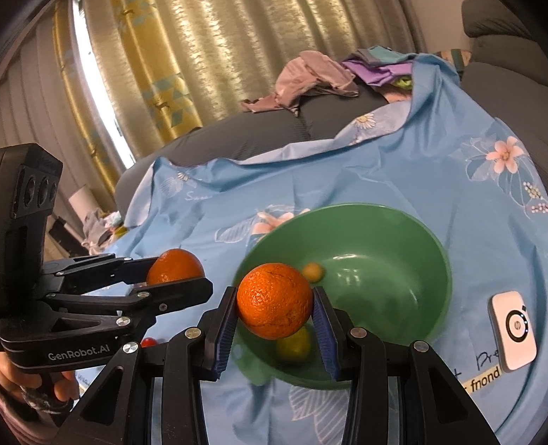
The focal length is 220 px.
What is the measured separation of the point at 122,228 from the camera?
0.75 meters

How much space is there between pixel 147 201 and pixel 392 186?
0.74 m

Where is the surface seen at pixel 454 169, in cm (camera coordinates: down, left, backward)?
(-13.3, -42.1, -36.7)

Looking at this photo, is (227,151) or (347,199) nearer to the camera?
(347,199)

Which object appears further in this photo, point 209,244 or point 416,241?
point 209,244

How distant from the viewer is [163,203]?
0.62m

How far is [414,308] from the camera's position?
17.5 cm

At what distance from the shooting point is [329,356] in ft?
0.23

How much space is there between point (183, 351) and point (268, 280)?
0.175 ft

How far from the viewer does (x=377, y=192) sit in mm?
384

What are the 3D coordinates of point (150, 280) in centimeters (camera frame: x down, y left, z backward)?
(3.9, 8.5, -12.7)

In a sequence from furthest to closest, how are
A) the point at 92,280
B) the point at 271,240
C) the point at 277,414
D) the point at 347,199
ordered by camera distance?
the point at 347,199, the point at 271,240, the point at 277,414, the point at 92,280

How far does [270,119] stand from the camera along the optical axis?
1.989ft

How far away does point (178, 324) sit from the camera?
27.9 cm

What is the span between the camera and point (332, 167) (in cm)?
51.4

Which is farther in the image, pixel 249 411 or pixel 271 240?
pixel 271 240

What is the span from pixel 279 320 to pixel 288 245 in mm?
173

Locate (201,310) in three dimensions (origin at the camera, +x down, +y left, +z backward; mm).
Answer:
(129, 108, -291)

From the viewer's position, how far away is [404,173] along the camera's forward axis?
41.4 cm

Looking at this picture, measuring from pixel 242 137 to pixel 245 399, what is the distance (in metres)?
0.63

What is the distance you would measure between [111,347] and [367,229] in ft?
0.85

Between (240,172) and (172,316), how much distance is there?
1.456ft

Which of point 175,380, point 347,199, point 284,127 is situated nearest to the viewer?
point 175,380
